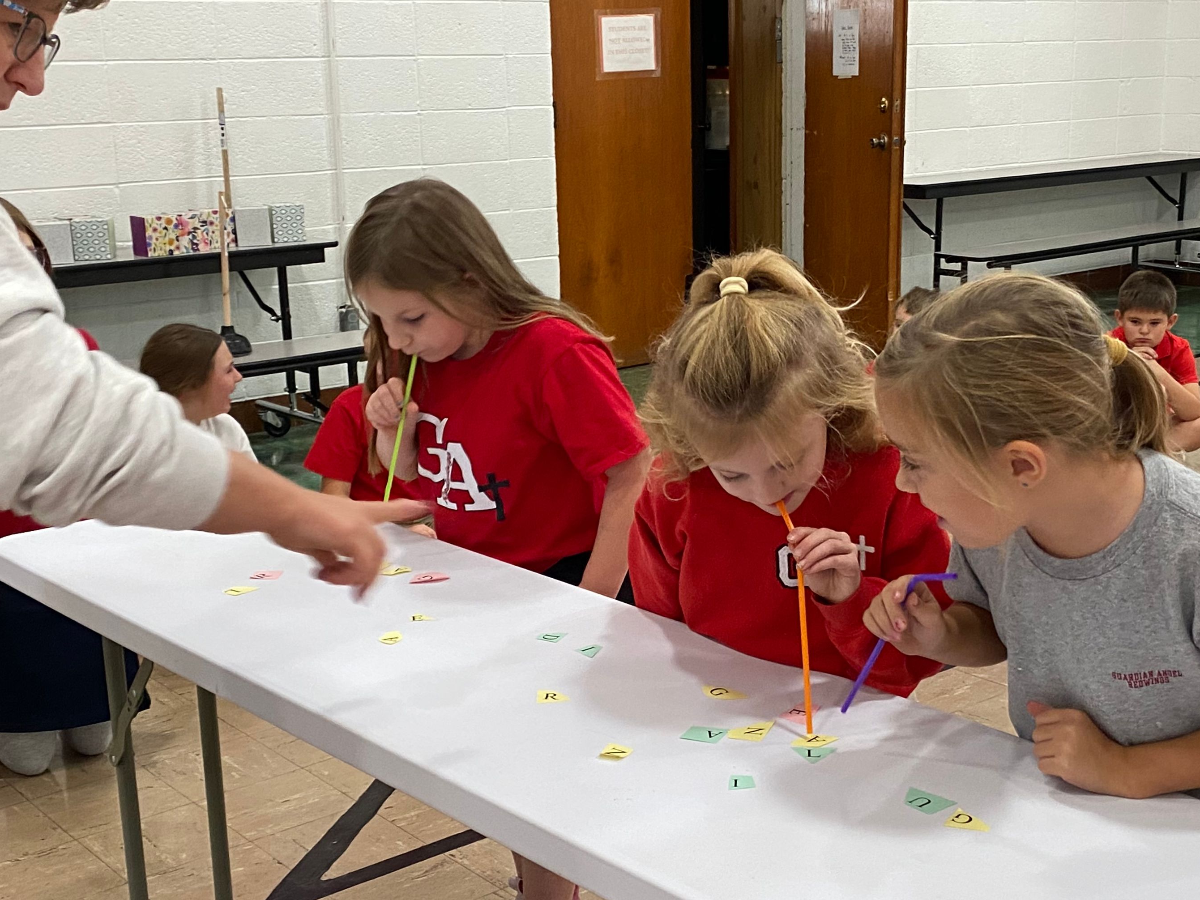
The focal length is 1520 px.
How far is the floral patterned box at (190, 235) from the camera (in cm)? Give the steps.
Edge pixels: (131, 237), (236, 228)
Actual size: about 33.8 cm
Size in the image = sqrt((236 - 131)^2 + (237 - 228)^2) = 105 px
Depth = focal length * actual size / size in the image = 1520 * 33.8 / 105 = 489.3 cm
